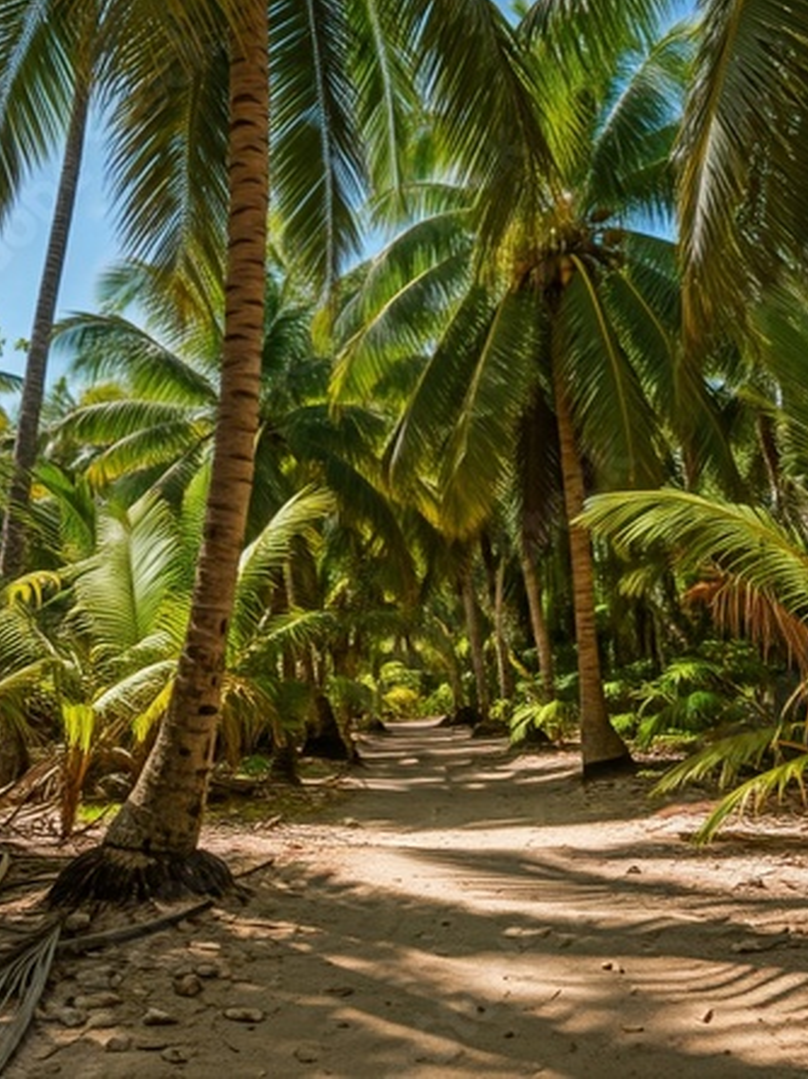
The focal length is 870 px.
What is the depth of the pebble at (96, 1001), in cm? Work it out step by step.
Edges: (76, 1003), (121, 998)
Actual size ≈ 16.9 cm
Apparent size = √((121 - 76)² + (1003 - 998)²) = 45 px
Distance = focal length · actual size / apparent size = 870 · 16.9 / 45 = 326.7 cm
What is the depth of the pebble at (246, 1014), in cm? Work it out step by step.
Edges: (223, 1013), (264, 1017)
Actual size ≈ 15.0 cm
Apparent size = √((264 - 223)² + (1017 - 1013)²) = 41 px
Distance = focal length · actual size / apparent size = 870 · 15.0 / 41 = 318.3 cm
